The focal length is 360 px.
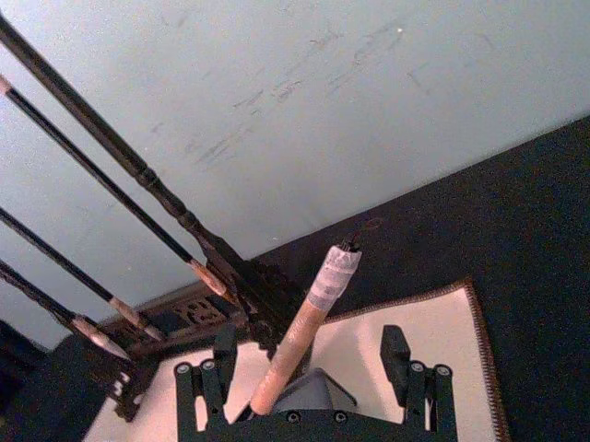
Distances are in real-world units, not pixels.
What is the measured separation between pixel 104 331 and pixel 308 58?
0.359 meters

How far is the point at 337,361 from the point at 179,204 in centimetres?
17.6

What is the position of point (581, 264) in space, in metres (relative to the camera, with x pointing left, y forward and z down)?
(-0.184, 0.230, 0.028)

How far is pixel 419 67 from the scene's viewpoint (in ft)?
1.067

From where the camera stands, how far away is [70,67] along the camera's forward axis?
0.398m

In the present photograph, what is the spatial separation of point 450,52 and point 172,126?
29.9 cm

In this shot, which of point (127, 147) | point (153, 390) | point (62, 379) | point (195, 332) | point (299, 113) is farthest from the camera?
point (62, 379)

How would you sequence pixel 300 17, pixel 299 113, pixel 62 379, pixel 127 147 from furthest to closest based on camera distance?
pixel 62 379 → pixel 299 113 → pixel 300 17 → pixel 127 147

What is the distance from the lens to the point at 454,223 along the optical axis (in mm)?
325

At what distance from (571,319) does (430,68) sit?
22.9 centimetres

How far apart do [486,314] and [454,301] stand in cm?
2.3

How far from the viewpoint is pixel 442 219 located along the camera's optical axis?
338mm

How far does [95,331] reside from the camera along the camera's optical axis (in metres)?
0.391

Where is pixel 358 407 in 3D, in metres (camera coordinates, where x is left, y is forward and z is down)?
(-0.046, 0.254, 0.131)

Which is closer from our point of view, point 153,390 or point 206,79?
point 206,79

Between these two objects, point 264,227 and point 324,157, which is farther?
point 264,227

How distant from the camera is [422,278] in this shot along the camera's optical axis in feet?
0.997

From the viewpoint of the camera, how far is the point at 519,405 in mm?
197

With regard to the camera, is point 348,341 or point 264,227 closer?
point 348,341

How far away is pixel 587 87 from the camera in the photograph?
1.008 ft

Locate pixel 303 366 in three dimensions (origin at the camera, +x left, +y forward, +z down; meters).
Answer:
(-0.009, 0.310, 0.124)

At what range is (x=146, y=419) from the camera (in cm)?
40.5

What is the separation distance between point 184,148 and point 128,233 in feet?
0.688
